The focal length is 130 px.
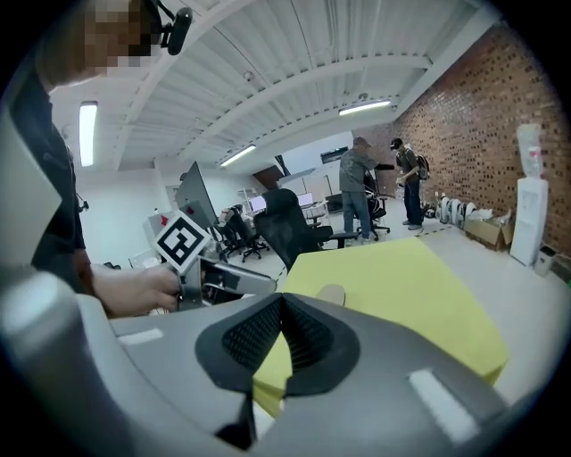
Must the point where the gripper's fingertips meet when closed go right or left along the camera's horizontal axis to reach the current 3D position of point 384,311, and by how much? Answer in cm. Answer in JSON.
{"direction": "right", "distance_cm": 25.2}

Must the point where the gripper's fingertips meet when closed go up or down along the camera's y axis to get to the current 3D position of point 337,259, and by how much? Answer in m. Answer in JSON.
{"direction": "down", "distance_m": 0.093}

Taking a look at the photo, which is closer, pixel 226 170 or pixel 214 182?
pixel 214 182

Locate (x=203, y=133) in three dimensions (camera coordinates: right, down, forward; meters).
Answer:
(-1.689, -1.939, 2.192)

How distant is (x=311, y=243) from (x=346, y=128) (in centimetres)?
382.5

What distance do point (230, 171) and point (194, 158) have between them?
1.43 m

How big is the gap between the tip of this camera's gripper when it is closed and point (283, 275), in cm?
191.9

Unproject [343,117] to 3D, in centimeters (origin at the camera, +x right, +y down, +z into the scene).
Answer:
(156.1, -300.2, 290.7)

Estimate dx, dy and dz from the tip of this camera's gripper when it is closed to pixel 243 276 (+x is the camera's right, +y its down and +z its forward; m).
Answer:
(-0.056, 0.019, 0.080)

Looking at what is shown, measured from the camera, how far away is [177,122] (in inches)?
62.40

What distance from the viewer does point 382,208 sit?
1.94m

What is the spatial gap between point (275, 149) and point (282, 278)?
11.966 ft

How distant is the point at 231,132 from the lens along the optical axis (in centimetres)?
266.5

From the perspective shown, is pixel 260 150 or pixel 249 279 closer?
pixel 249 279

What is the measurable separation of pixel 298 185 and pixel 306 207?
2631 millimetres

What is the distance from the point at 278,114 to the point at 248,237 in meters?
2.83

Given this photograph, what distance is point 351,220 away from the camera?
2053 millimetres

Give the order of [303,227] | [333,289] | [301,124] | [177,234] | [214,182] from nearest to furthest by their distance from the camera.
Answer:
[177,234], [333,289], [303,227], [301,124], [214,182]

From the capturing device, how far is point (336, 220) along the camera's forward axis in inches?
146.07

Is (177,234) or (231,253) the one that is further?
(231,253)

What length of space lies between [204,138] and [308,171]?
11.355 ft

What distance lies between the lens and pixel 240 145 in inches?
139.35

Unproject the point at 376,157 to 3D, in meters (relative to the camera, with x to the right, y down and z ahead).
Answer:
(3.761, -2.913, 4.631)

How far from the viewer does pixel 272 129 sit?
3163 mm

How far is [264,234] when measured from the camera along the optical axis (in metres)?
0.86

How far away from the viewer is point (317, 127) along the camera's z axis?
10.415 feet

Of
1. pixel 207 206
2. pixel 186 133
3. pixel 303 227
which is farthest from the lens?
pixel 186 133
